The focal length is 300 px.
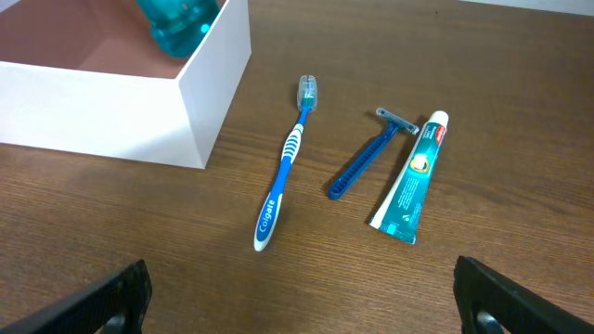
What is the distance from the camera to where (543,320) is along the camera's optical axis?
0.061 meters

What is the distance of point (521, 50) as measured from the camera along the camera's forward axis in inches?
16.47

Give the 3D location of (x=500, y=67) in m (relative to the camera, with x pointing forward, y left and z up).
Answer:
(0.389, -0.269, 0.129)

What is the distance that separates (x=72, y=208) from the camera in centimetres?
23.6

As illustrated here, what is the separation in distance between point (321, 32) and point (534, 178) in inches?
12.25

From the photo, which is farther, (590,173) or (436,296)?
(590,173)

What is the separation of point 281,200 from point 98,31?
0.318m

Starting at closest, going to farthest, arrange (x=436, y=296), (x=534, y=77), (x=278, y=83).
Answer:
(x=436, y=296) < (x=278, y=83) < (x=534, y=77)

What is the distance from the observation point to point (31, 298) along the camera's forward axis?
0.194 metres

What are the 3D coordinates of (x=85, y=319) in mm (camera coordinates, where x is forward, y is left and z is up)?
(68, 47, -35)

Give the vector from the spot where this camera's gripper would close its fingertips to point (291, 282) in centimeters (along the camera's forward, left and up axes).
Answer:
(11.2, 0.1, -4.6)

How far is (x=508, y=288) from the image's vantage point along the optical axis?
0.237ft

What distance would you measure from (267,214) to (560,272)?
0.719ft

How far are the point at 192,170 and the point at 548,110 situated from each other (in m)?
0.387

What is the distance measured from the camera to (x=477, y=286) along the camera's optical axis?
0.082 metres

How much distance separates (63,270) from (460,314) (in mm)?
241

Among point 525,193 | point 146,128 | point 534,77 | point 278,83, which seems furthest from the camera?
point 534,77

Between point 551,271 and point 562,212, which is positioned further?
point 562,212

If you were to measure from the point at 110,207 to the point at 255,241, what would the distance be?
0.399 ft

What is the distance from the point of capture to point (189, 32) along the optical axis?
0.270 meters

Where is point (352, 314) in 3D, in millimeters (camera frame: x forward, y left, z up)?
(195, -38, -97)

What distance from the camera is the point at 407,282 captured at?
0.690 feet

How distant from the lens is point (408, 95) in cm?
34.3

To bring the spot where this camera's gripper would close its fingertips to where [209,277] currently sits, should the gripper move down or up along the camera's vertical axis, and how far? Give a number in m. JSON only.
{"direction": "down", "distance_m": 0.042}

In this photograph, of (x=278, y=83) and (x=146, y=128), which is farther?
(x=278, y=83)

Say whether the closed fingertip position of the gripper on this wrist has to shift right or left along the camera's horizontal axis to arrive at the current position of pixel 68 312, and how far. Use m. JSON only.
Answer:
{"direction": "left", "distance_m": 0.048}

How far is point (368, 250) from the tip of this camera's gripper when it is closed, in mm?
143
